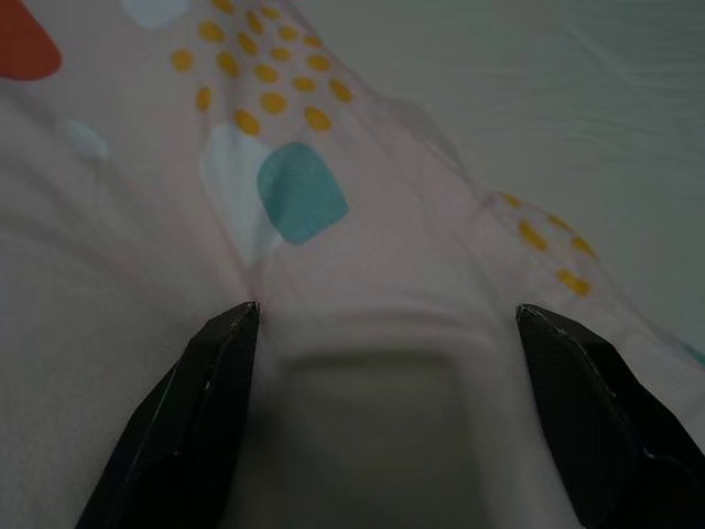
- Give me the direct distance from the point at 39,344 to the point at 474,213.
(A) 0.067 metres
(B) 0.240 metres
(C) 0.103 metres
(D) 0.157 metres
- C
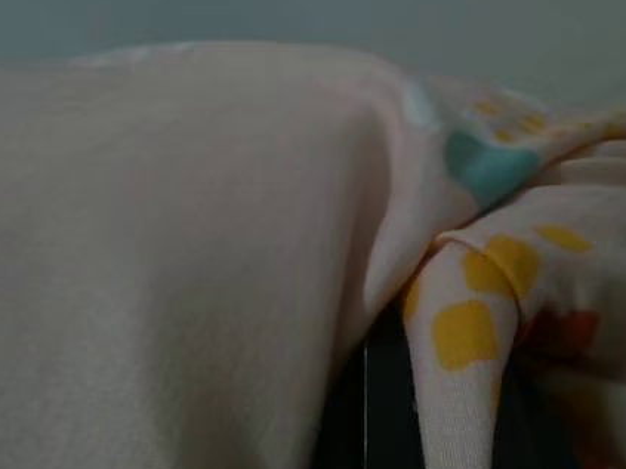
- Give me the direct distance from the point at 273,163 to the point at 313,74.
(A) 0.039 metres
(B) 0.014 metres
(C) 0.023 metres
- A
